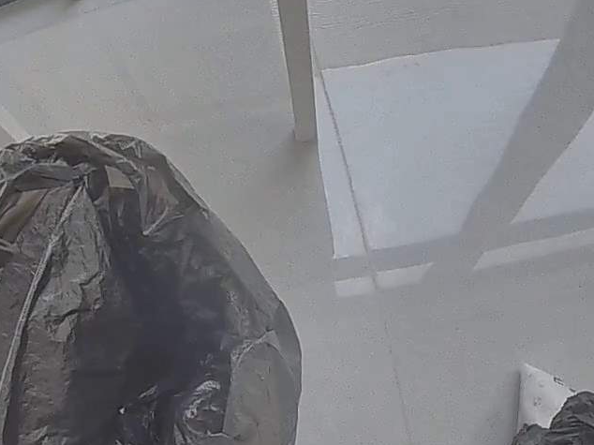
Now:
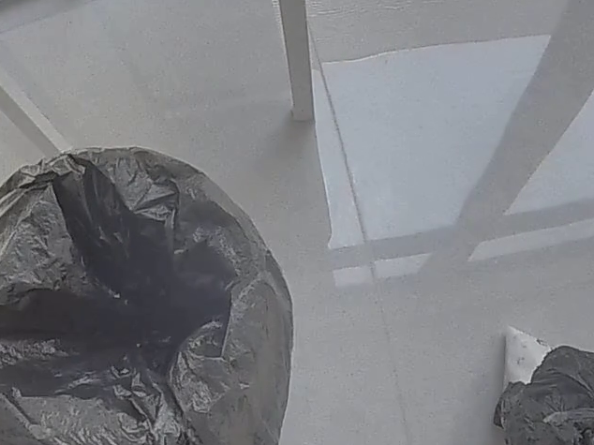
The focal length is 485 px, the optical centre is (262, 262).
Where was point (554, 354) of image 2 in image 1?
[574, 401]
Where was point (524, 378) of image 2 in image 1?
[541, 422]
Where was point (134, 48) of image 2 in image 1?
[128, 61]
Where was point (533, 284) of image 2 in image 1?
[547, 310]
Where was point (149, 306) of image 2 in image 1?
[138, 351]
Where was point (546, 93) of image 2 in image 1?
[558, 107]
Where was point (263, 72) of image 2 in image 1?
[262, 86]
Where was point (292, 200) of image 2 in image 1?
[294, 223]
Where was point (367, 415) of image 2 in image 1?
out of view
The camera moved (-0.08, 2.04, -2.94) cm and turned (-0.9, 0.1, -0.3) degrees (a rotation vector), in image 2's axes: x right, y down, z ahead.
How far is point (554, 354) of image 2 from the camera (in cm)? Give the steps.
Match in image 1: (574, 401)
Lens distortion: too large to triangulate
Depth ≈ 36.3 cm
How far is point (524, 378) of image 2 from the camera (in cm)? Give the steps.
Match in image 1: (541, 422)
Lens distortion: too large to triangulate
Depth ≈ 42.3 cm
